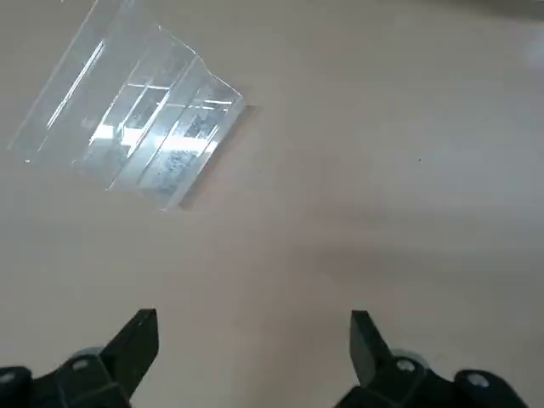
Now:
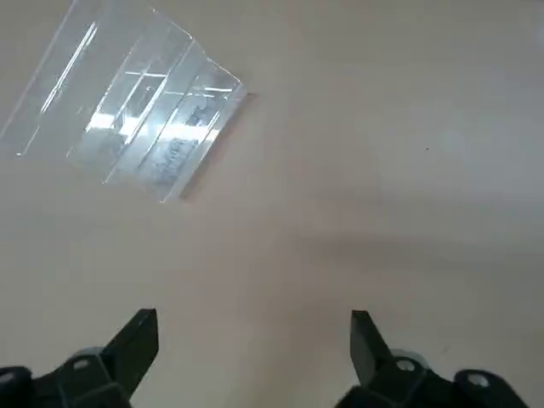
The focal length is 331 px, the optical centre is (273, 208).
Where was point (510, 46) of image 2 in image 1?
[497, 63]
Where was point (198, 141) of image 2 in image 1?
[198, 152]
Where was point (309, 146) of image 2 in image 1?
[306, 157]
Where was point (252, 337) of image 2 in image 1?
[250, 343]
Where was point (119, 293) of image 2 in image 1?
[118, 300]
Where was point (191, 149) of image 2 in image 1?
[191, 159]
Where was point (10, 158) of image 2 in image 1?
[15, 166]
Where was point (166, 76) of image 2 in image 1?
[169, 89]
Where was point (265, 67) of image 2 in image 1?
[264, 81]
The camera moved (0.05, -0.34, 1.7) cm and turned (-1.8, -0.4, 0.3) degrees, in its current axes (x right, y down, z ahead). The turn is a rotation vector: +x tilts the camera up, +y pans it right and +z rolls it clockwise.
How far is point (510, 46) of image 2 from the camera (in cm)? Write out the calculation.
In image 1: (497, 63)
Lens distortion: small
With the camera's turn undone = (497, 63) rotated by (1.8, 0.4, -0.3) degrees = (503, 48)
Shift in x = 503 − 510 = -7 px, too small to triangulate
Depth by eye ≈ 56.9 cm
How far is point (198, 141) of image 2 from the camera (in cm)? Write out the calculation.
In image 1: (198, 152)
Lens distortion: small
With the camera's turn undone = (198, 152) rotated by (1.8, 0.4, -0.3) degrees = (200, 142)
Shift in x = 200 − 198 = 2 px, too small to triangulate
Depth by eye ≈ 59.2 cm
